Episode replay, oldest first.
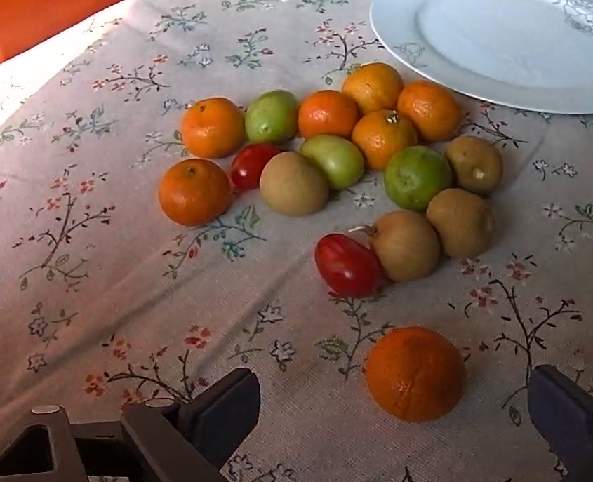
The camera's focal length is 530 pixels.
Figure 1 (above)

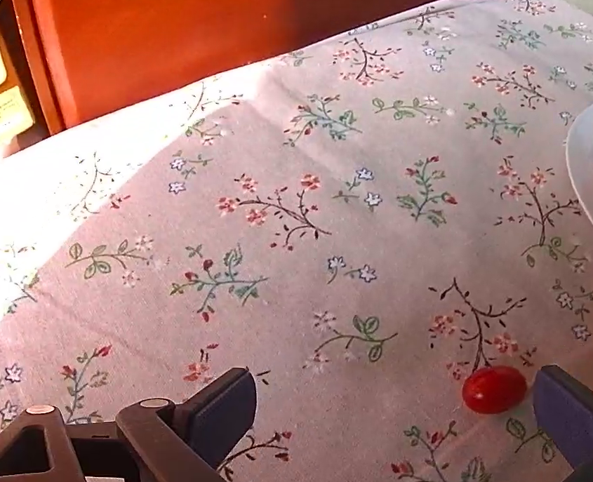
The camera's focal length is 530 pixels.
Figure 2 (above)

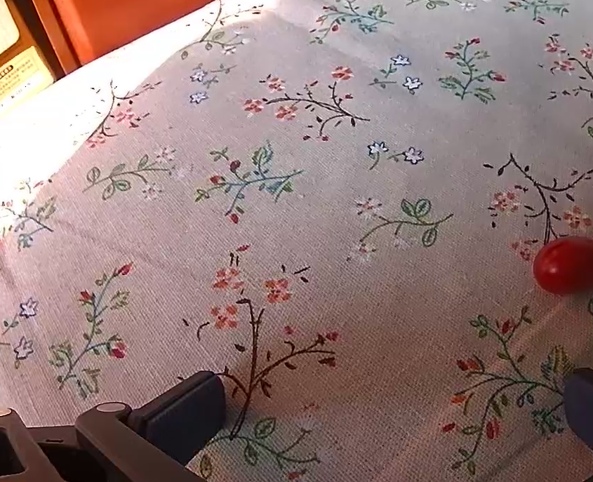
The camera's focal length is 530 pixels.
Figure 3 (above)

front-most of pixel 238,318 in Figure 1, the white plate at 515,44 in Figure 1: pixel 238,318 in Figure 1
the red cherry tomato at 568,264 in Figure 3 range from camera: 0.15 m
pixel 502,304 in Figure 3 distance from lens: 0.16 m
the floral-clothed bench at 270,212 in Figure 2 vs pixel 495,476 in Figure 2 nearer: pixel 495,476 in Figure 2
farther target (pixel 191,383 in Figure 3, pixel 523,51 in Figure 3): pixel 523,51 in Figure 3
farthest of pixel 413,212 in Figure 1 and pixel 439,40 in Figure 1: pixel 439,40 in Figure 1
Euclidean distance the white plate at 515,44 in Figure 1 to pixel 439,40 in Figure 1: 0.05 m
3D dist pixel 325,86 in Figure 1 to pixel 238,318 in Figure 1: 0.16 m
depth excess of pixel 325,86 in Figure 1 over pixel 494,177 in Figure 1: 0.08 m
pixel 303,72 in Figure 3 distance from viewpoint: 0.25 m
